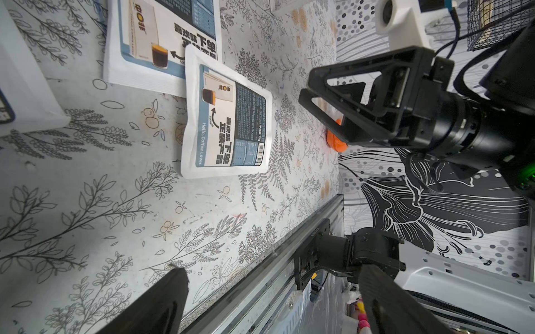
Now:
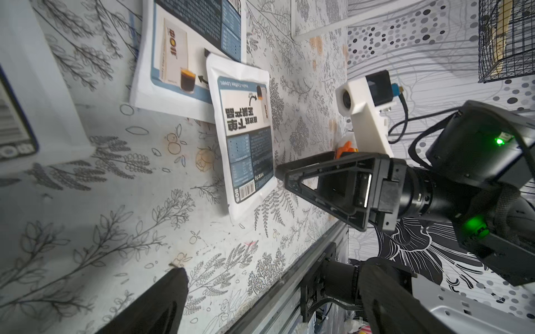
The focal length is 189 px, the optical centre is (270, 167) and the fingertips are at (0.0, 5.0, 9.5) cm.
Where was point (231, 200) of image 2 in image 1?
[215, 174]
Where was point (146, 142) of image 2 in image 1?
[123, 116]
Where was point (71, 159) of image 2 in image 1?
[48, 128]
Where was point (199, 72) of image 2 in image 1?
[171, 47]
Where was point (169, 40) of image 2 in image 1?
[136, 15]
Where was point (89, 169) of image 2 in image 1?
[68, 140]
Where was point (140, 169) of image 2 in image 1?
[119, 142]
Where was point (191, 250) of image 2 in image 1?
[177, 218]
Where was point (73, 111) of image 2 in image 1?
[44, 84]
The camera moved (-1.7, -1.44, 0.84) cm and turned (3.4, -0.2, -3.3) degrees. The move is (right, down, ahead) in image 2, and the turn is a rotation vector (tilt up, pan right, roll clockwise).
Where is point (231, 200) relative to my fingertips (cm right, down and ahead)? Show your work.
In image 1: (215, 174)
Lens distortion: small, but non-square pixels can throw off triangulation
Depth ≈ 15.8 cm
Right of the camera ≈ -3.3 cm
Down from the camera ≈ 2.6 cm
From the fingertips = (right, down, depth) - fingertips = (-3.3, 2.6, 15.8) - (0.0, 5.0, 9.5) = (-3.3, -2.4, 6.3) cm
Is that point where the fingertips would close? no
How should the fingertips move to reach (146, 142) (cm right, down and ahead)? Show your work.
In image 1: (123, 116)
Lens distortion: small
With the camera's turn undone = (123, 116) rotated by (-3.4, 0.2, 3.3) degrees = (129, 120)
Parallax in y = 120 - 142 = -22 px
Pixels from centre = 120 - 167 = -47 px
Depth = (focal length * move down - pixels from centre * move ahead) / parallax = (189 * (-1.44) - (-47) * 0.84) / (-22) = (-272.16 - (-39.48)) / (-22) = -232.68 / (-22) = 10.6 cm
Right of the camera = (x - centre x) * depth / focal length = (146 - 270) * 10.6 / 189 = -7.0 cm
Down from the camera = (y - centre y) * depth / focal length = (142 - 167) * 10.6 / 189 = -1.4 cm
From the fingertips = (right, down, depth) - fingertips = (-7.0, -1.4, 10.6) - (0.0, 5.0, 9.5) = (-7.0, -6.4, 1.1) cm
Is that point where the fingertips would close? no
